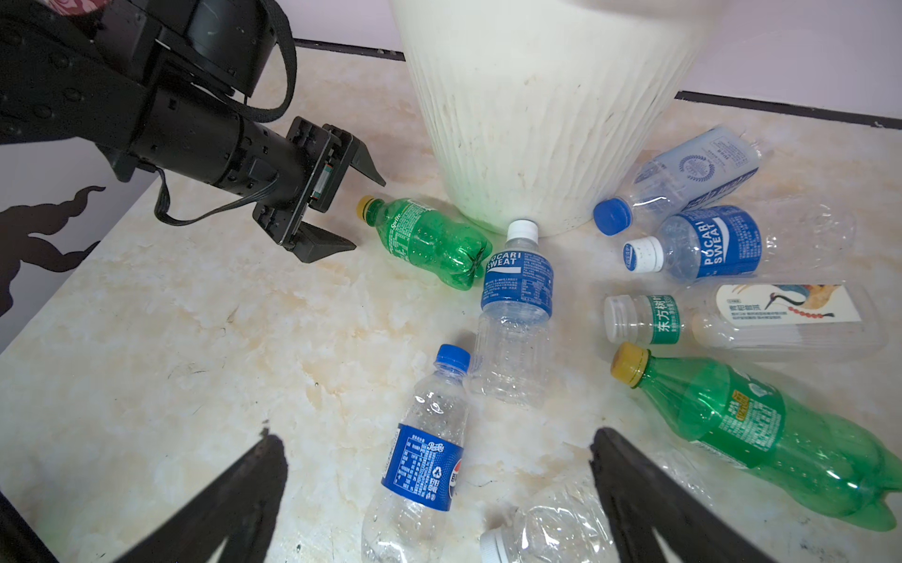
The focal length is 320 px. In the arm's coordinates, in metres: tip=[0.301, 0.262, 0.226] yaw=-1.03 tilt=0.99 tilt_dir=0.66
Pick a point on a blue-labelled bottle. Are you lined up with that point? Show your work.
Blue-labelled bottle: pixel (423, 467)
Spot straight below the gripper: (478, 453)
Gap right in the picture ≈ -0.037 m
Gap up in the picture ≈ -0.009 m
Picture right, in the arm's axes = (cos(yaw), sin(yaw)) = (cos(-1.03), sin(-1.03)) = (0.515, -0.857)
Picture up, in the arm's axes = (-sin(yaw), cos(yaw)) = (0.857, 0.515)
Move = gap right × picture right + gap up × picture up = -0.037 × (0.515, -0.857) + (-0.009) × (0.857, 0.515) = (-0.027, 0.027) m
New position = tip + move = (0.301, 0.262) + (-0.027, 0.027) = (0.274, 0.289) m
Distance to move = √((-0.027)² + 0.027²) = 0.038 m
Lined up (within 0.02 m)? 0.038 ≥ 0.02, so no
